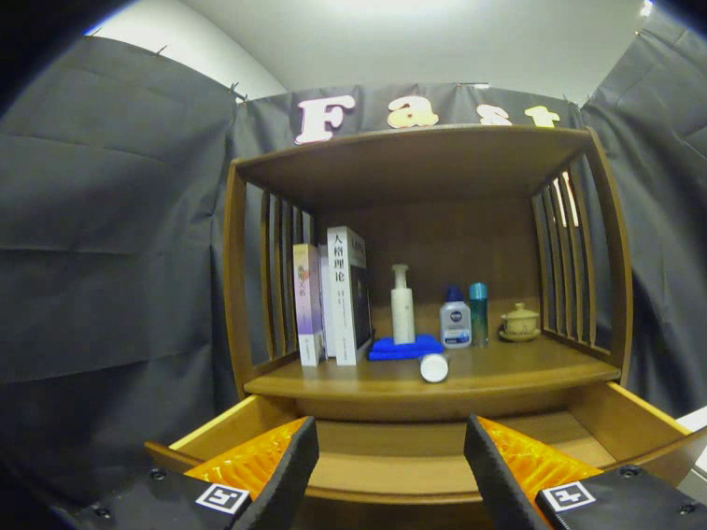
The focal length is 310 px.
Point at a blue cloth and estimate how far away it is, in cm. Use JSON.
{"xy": [423, 346], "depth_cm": 54.3}
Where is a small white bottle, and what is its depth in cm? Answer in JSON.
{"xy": [452, 313], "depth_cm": 58.0}
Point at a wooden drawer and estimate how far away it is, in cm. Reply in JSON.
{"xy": [386, 465], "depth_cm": 34.8}
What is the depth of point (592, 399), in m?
0.36
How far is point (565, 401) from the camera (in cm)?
43.7
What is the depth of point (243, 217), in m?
0.41
